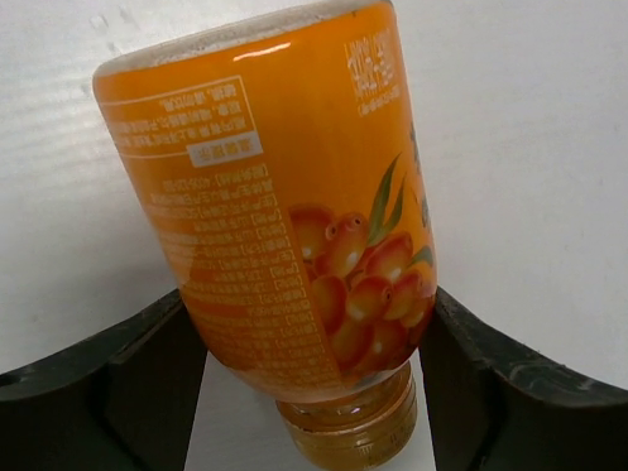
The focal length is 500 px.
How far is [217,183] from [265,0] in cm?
8.6

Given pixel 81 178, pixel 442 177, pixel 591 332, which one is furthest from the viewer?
pixel 591 332

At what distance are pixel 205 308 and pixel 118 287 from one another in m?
0.056

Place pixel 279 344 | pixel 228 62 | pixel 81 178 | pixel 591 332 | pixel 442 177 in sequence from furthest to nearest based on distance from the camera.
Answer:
1. pixel 591 332
2. pixel 442 177
3. pixel 81 178
4. pixel 279 344
5. pixel 228 62

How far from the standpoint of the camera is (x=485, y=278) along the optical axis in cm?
17.5

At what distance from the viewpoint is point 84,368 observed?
83 mm

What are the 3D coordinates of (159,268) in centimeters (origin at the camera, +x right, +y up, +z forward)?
(-4.6, -1.0, 15.1)

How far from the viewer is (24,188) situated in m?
0.141

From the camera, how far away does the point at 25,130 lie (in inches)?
5.47

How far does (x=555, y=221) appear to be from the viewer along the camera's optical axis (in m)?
0.178

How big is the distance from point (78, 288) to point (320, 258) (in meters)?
0.090

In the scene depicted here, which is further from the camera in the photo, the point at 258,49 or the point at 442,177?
the point at 442,177

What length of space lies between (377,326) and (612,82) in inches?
5.58

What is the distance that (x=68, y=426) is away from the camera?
0.071m

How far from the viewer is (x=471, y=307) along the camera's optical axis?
176mm

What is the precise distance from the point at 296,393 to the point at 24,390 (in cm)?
5.5

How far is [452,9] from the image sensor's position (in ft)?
0.524

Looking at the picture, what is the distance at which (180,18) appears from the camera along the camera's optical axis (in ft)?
0.469

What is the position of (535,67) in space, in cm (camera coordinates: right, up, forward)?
(7.7, 5.8, 16.9)

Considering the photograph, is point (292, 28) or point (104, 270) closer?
point (292, 28)

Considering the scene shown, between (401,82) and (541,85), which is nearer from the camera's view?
(401,82)

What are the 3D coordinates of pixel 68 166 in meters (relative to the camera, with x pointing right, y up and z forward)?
(-0.069, 0.020, 0.142)

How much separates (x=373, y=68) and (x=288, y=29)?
0.054 feet
